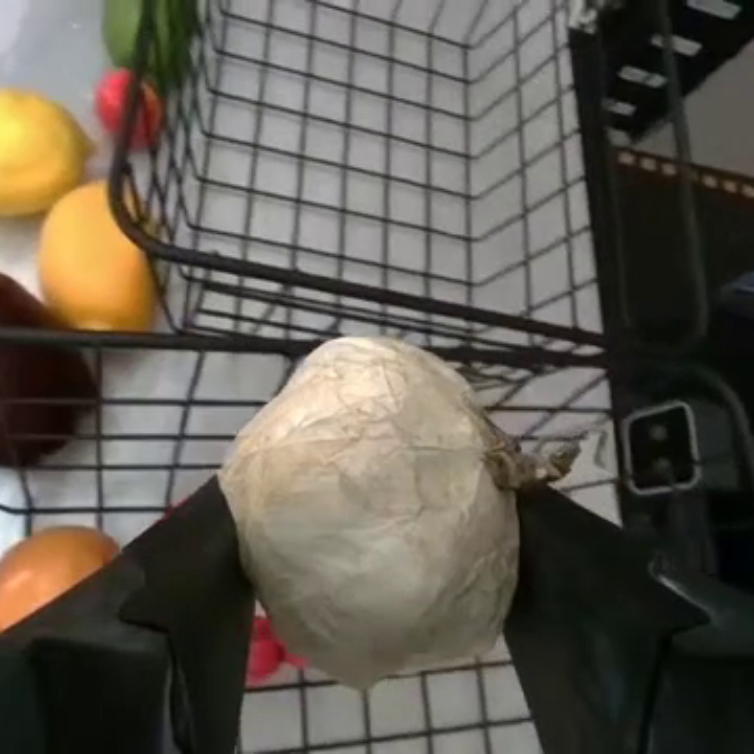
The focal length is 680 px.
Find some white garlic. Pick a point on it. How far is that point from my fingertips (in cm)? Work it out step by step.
Where the fingertips would meet: pixel (373, 502), depth ≈ 11.0 cm
White garlic: pixel (371, 503), depth ≈ 8.5 cm
Ahead = object depth − fingertip depth = 8.5 − 11.0 = -2.5 cm
Right of the fingertips ≈ -0.2 cm
Down from the fingertips ≈ -0.4 cm
Distance = √(ahead² + right² + down²) = √((-2.5)² + (-0.2)² + (-0.4)²) = 2.5 cm
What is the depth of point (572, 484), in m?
0.37
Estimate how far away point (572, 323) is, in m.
0.40
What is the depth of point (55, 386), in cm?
25.5
